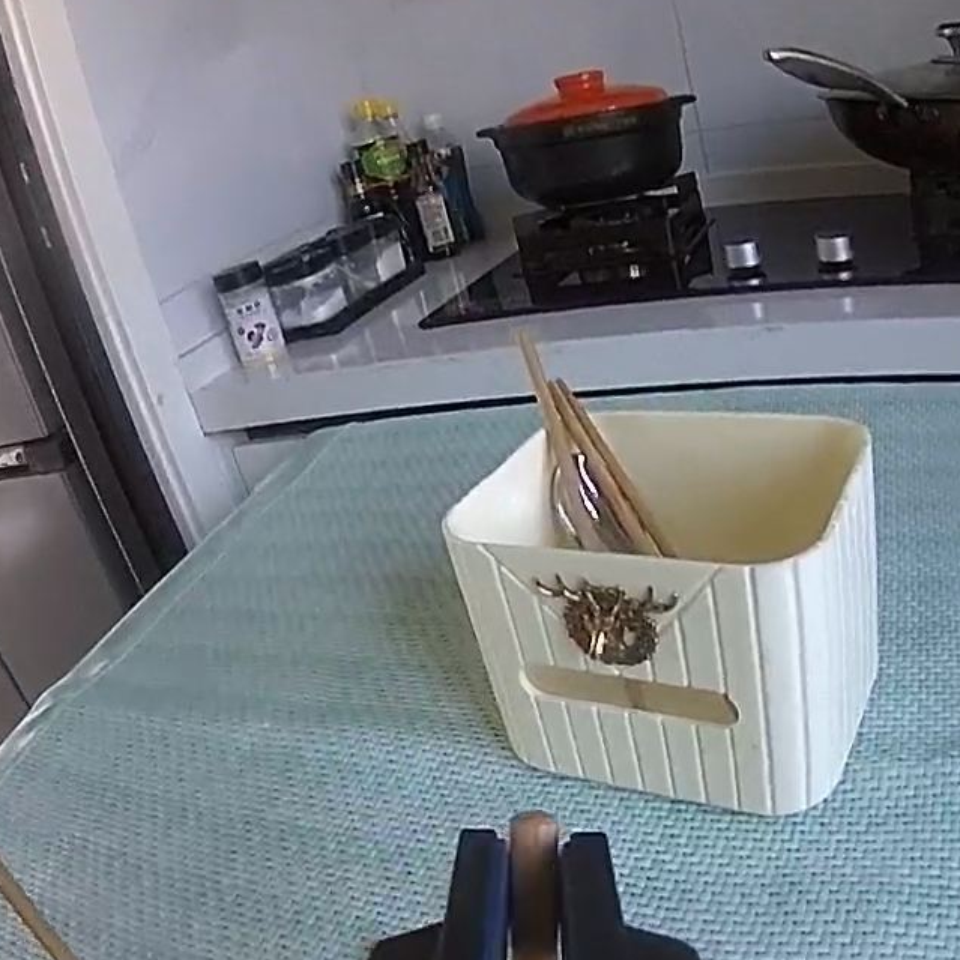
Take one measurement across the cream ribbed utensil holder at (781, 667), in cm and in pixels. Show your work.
Real size ≈ 17.4 cm
Edges: (616, 786), (702, 412)
Size in the image = √((702 - 616)² + (786 - 412)²) = 384 px
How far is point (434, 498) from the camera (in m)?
0.70
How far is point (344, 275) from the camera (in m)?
1.02
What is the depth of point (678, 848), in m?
0.37
